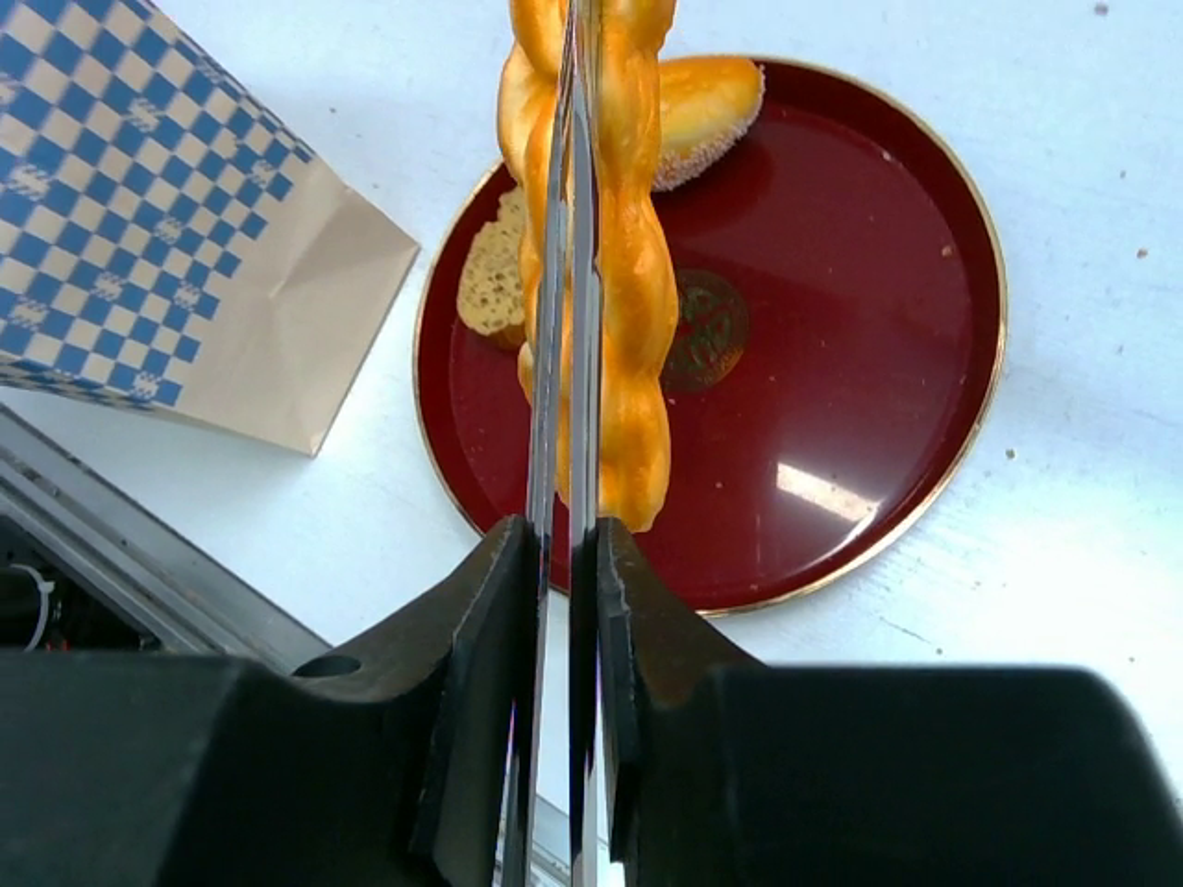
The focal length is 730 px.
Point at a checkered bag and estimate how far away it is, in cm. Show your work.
Position in the image: (195, 272)
Endpoints: (144, 410), (221, 69)
Size in the image = sqrt((221 - 144)**2 + (410 - 69)**2) = 350 px
True size ~ 16.0 cm
Distance from the camera = focal length * true size / size in the image = 730 * 16.0 / 350 = 33.4 cm
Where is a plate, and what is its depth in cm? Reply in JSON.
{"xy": [832, 374], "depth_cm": 35.9}
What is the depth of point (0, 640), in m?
0.451
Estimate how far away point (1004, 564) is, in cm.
32.0
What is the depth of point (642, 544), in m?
0.369
